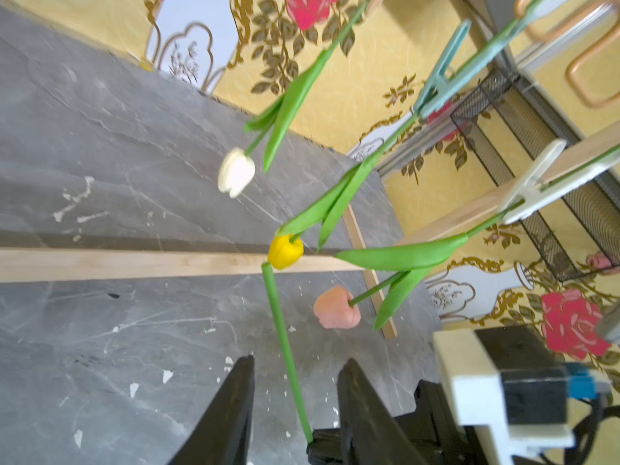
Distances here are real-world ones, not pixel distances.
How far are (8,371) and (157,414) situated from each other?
4.59 inches

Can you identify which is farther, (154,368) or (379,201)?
(379,201)

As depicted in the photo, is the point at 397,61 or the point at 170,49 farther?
the point at 397,61

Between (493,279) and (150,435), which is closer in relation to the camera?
(150,435)

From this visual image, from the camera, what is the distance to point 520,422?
118 millimetres

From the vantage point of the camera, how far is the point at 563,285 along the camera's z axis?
609 mm

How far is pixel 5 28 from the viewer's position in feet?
0.90

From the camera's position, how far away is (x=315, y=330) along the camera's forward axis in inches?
15.90

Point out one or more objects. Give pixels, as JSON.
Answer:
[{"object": "pink tulip", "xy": [337, 308]}, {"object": "yellow tulip", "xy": [284, 251]}, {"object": "white tulip", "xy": [236, 172]}]

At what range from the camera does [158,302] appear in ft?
0.89

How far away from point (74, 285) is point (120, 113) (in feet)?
0.74

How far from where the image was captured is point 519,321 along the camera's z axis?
654 millimetres

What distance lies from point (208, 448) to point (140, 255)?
22.7cm

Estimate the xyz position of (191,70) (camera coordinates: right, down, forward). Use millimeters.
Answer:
(-217, -277, 451)

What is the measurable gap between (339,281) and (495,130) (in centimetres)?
58.3

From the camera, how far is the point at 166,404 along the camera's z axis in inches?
9.48

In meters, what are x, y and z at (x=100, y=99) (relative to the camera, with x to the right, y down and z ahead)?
(-0.277, -0.165, 0.319)

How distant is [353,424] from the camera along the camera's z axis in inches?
2.74
